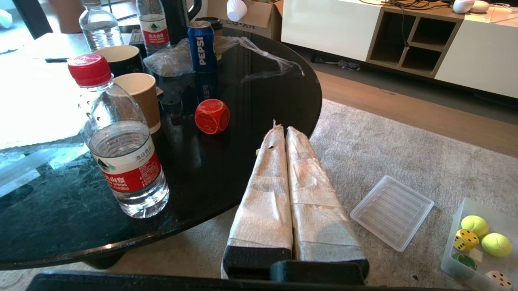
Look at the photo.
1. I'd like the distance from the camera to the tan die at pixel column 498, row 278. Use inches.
28.2 inches
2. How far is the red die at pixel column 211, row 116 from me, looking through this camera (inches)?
18.0 inches
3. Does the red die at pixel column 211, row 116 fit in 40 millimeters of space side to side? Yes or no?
no
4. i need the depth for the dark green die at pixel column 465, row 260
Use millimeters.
743 millimeters
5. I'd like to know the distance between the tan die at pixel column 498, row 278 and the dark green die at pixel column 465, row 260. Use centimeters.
8.0 centimeters
